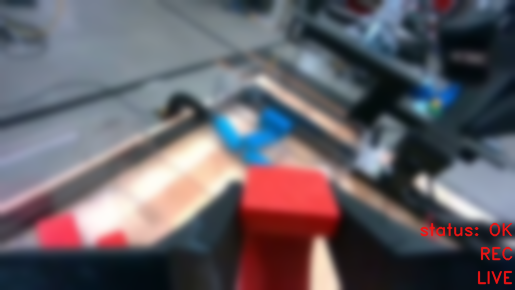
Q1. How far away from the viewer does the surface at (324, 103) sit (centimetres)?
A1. 267 cm

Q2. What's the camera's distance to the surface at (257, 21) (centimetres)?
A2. 428 cm

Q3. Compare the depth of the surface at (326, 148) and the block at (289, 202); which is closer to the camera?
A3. the block at (289, 202)

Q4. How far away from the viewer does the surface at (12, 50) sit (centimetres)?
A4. 168 cm

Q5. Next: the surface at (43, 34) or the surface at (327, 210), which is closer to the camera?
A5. the surface at (327, 210)

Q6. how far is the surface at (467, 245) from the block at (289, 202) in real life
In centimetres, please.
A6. 59 cm

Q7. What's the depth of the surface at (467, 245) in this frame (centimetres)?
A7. 50 cm

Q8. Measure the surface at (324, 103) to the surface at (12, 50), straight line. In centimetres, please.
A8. 249 cm

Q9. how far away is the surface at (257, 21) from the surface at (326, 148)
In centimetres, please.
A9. 428 cm

